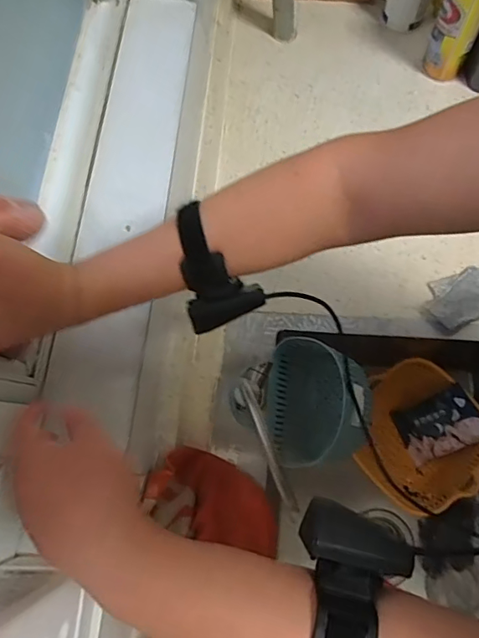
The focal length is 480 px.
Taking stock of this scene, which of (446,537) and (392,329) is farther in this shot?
(446,537)

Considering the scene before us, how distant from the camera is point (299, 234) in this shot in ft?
1.218

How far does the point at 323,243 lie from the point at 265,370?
0.841ft

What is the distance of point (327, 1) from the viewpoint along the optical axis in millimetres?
754

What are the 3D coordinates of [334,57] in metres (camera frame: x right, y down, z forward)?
(0.157, -0.432, 0.744)

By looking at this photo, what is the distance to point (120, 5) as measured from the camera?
1.995 feet

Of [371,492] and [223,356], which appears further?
[371,492]

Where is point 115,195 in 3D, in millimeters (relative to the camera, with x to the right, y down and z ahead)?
(-143, -148, 578)

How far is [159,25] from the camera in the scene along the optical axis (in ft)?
2.017

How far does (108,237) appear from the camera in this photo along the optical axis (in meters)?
0.561

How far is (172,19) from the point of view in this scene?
2.004ft

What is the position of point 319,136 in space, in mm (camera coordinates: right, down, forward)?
(128, -290, 726)

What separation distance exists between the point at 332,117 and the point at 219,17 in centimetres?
23.5

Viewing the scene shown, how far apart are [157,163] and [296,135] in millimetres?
264

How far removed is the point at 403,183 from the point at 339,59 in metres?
0.562

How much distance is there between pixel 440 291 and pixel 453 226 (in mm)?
347

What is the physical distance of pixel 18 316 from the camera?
390mm

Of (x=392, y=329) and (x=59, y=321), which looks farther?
(x=392, y=329)

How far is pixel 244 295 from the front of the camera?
43.5 cm

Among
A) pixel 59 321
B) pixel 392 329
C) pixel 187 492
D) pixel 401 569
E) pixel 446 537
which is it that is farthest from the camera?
pixel 446 537

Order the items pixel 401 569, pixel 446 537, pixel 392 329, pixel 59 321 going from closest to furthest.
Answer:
pixel 401 569 → pixel 59 321 → pixel 392 329 → pixel 446 537

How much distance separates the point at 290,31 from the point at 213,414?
61.0 cm

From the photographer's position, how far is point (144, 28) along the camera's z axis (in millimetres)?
619
